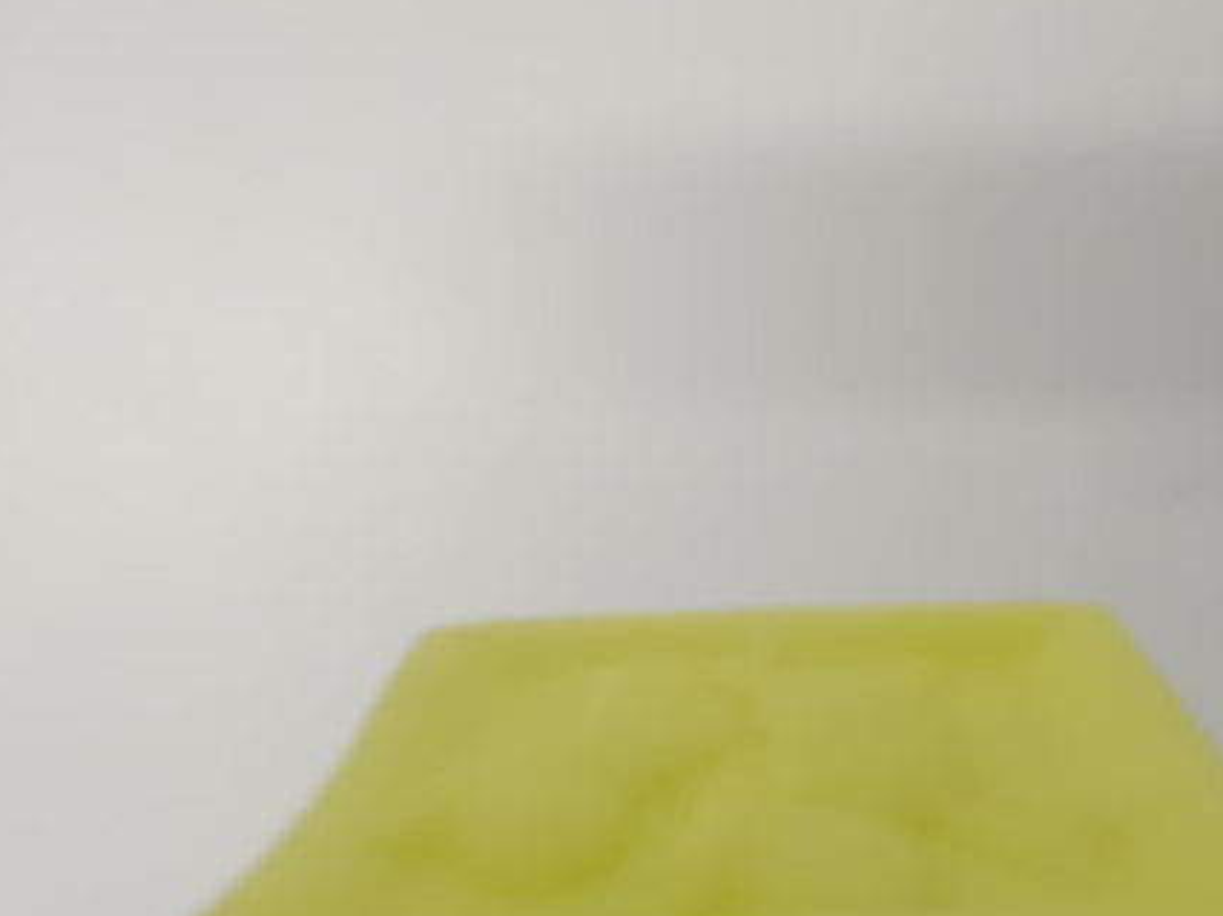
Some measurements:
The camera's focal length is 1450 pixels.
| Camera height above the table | 28.8 cm. |
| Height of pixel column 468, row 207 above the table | 0.0 cm. |
